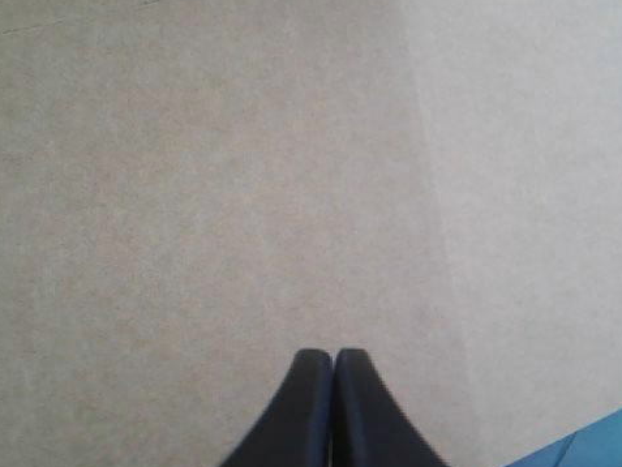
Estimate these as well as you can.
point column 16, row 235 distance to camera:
9.8 inches
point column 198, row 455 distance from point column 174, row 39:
6.8 inches
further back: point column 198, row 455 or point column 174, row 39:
point column 174, row 39
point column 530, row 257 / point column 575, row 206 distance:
1.2 inches
